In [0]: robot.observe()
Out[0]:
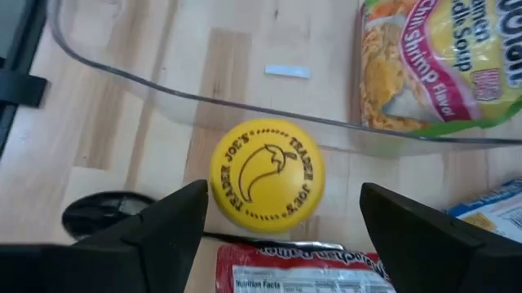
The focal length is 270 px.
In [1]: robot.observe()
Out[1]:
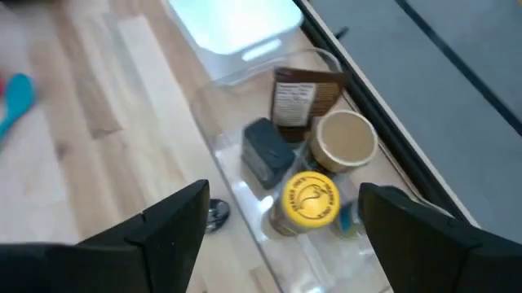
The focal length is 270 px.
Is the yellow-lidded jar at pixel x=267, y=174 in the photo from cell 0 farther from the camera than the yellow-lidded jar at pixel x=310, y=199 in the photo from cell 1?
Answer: No.
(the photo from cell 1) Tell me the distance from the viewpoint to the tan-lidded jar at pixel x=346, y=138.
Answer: 0.25 m.
